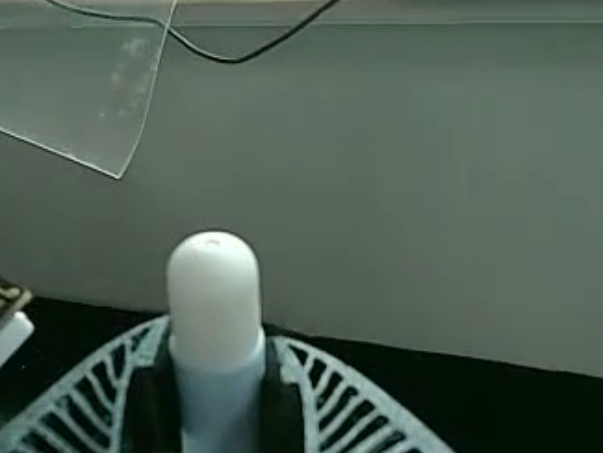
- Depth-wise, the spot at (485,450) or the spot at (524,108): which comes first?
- the spot at (524,108)
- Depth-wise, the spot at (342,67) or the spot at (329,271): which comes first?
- the spot at (342,67)
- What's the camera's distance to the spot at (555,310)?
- 47.8 centimetres
